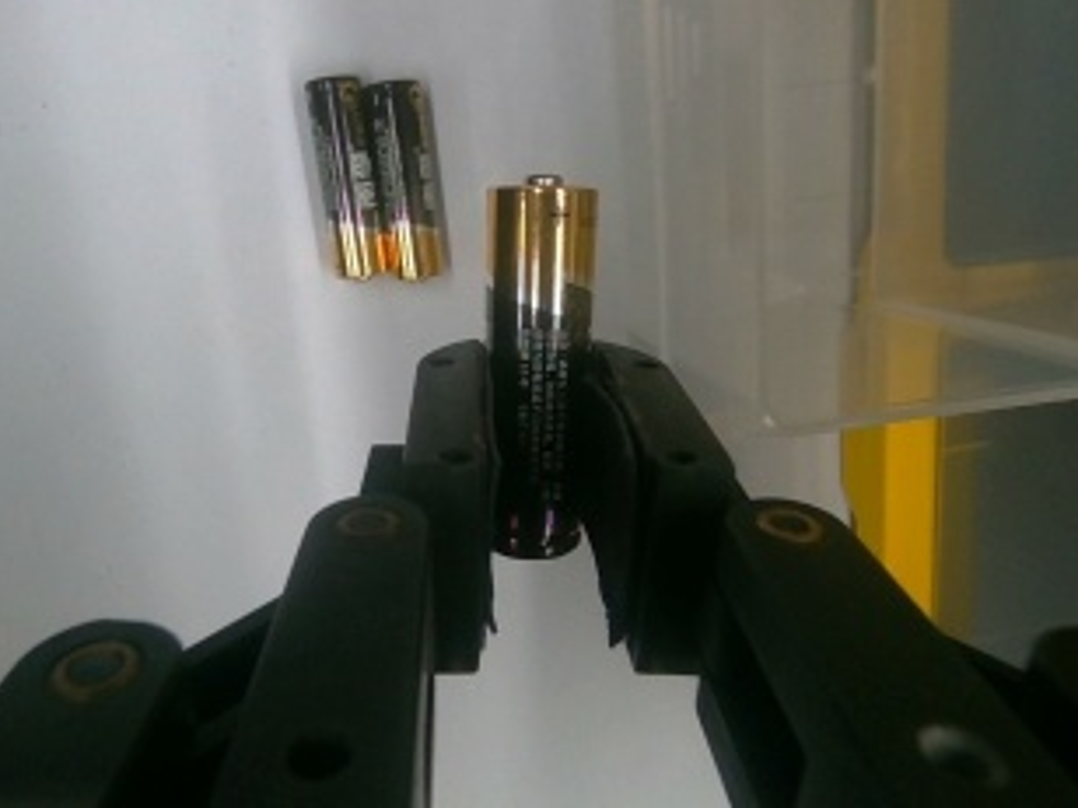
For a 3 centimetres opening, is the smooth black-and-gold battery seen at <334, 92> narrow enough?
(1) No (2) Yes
(2)
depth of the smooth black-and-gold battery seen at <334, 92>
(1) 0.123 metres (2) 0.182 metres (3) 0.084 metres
(2)
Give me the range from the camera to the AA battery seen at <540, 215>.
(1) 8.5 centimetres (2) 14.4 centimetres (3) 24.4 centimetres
(1)
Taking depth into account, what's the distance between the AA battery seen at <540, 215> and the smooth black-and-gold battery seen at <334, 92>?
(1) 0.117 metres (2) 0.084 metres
(1)
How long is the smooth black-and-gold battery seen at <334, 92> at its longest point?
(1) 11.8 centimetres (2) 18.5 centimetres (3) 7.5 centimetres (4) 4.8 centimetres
(4)
